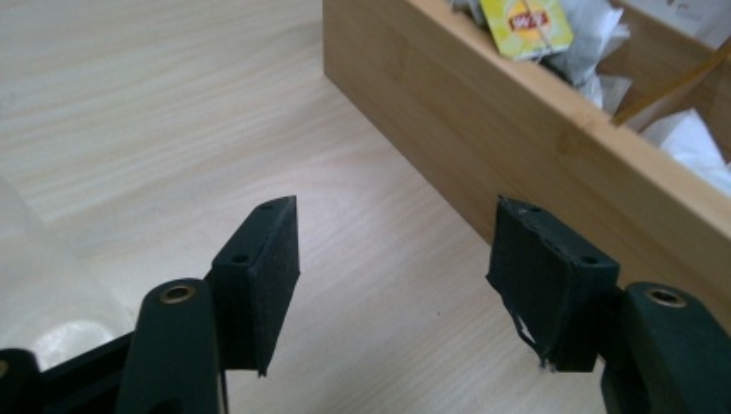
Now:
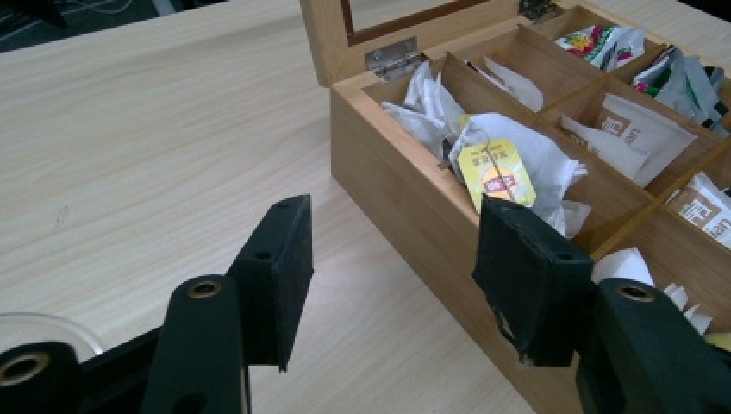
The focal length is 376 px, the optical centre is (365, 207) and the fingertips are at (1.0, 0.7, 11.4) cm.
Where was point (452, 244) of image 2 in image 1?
[471, 111]
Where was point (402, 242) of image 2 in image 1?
[403, 133]
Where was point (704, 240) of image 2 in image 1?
out of view
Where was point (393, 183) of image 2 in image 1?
[395, 51]
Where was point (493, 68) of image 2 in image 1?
out of view
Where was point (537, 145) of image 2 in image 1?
out of view
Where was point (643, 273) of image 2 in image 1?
[703, 137]
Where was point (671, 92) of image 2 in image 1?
out of view
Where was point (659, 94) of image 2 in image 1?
out of view
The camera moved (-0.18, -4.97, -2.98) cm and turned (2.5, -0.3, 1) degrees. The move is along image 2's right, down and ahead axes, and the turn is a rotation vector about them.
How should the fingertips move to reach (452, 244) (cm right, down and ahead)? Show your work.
Same point in image 1: (471, 111)
Lens distortion: small
Corrected for the turn = (471, 111) rotated by (-2.5, 0.3, -1) degrees = (470, 126)
Parallax in y = 126 − 244 = -118 px
Pixels from centre = 126 − 207 = -81 px
Depth = (focal length × move down − pixels from centre × move ahead) ÷ parallax = (376 × (-4.97) − (-81) × (-2.98)) ÷ (-118) = (-1868.72 − 241.38) ÷ (-118) = -2110.1 ÷ (-118) = 17.9 cm
Right of the camera = (x − centre x) × depth ÷ focal length = (452 − 365) × 17.9 ÷ 376 = 4.1 cm
Down from the camera = (y − centre y) × depth ÷ focal length = (244 − 207) × 17.9 ÷ 376 = 1.8 cm
Offset = (right, down, depth) − fingertips = (4.1, 1.8, 17.9) − (1.0, 0.7, 11.4) = (3.1, 1.1, 6.5) cm
Is that point where the fingertips would close? no
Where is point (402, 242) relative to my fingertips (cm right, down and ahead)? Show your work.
Same point in image 1: (403, 133)
Lens distortion: small
Corrected for the turn = (403, 133) rotated by (-2.5, 0.3, -1) degrees = (404, 149)
Parallax in y = 149 − 242 = -93 px
Pixels from centre = 149 − 207 = -58 px
Depth = (focal length × move down − pixels from centre × move ahead) ÷ parallax = (376 × (-4.97) − (-58) × (-2.98)) ÷ (-93) = (-1868.72 − 172.84) ÷ (-93) = -2041.56 ÷ (-93) = 22.0 cm
Right of the camera = (x − centre x) × depth ÷ focal length = (402 − 365) × 22.0 ÷ 376 = 2.2 cm
Down from the camera = (y − centre y) × depth ÷ focal length = (242 − 207) × 22.0 ÷ 376 = 2.0 cm
Offset = (right, down, depth) − fingertips = (2.2, 2.0, 22.0) − (1.0, 0.7, 11.4) = (1.2, 1.3, 10.6) cm
Is that point where the fingertips would close? no
